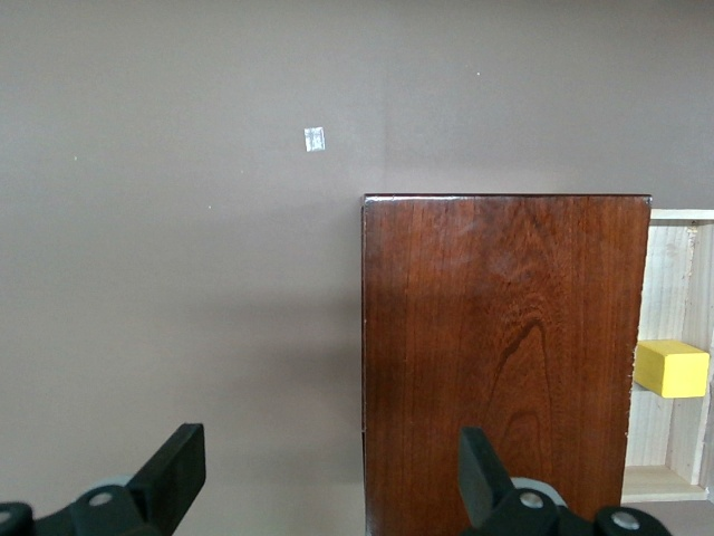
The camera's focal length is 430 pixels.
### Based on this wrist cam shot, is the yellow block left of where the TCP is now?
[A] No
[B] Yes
[A]

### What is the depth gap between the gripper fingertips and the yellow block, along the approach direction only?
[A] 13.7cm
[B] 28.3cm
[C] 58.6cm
[B]

